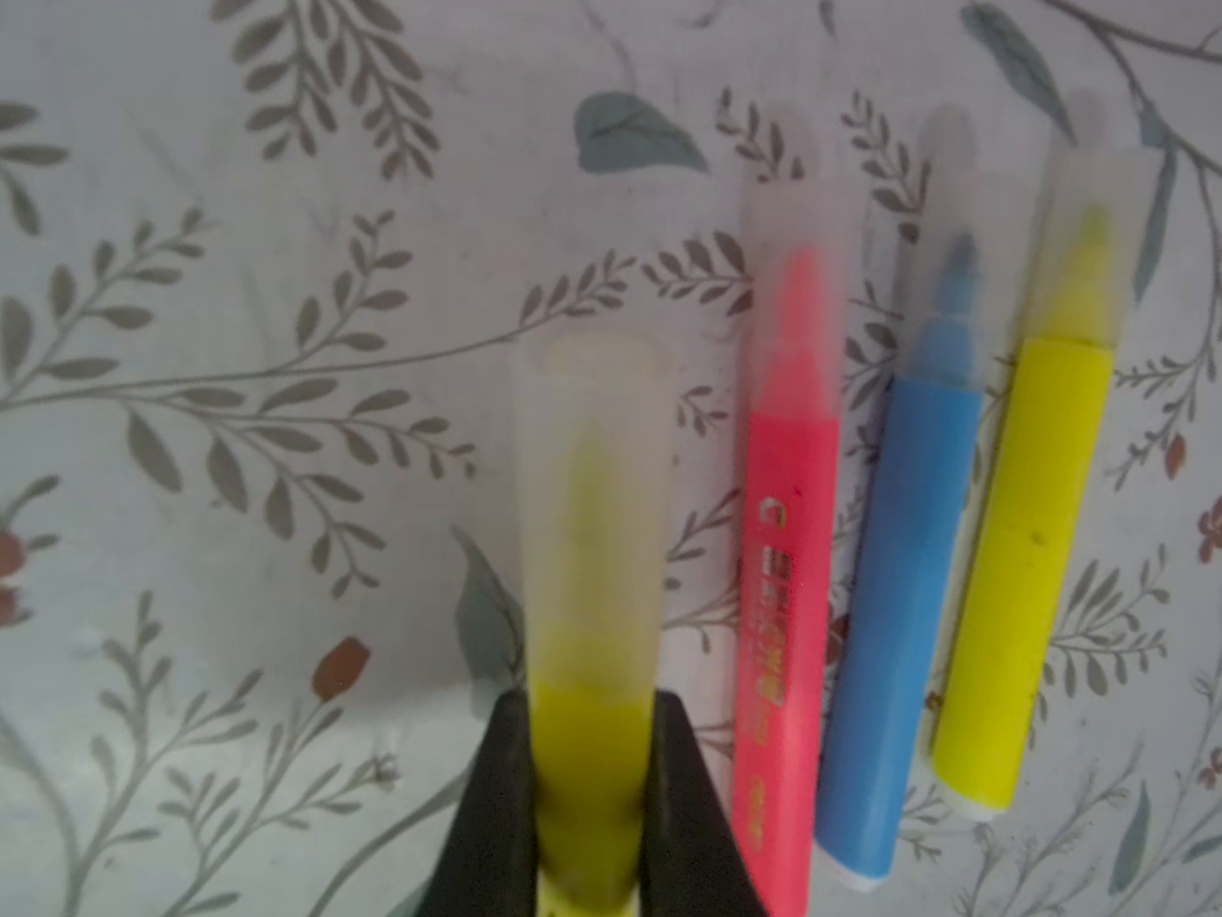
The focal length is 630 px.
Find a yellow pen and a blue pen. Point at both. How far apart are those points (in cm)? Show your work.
Yellow pen: pixel (1028, 565), depth ≈ 12.7 cm
Blue pen: pixel (909, 584), depth ≈ 11.7 cm
Offset across the image ≈ 2.9 cm
Depth offset = 12.7 − 11.7 = 1.0 cm
Straight-line distance = √(offset across the image² + depth offset²) = √(2.9² + 1.0²) = 3.1 cm
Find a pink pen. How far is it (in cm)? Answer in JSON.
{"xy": [782, 603], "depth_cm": 10.9}
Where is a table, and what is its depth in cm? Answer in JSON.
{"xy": [90, 217], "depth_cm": 7.7}
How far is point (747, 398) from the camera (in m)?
0.112
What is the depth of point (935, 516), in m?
0.115
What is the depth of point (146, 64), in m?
0.076
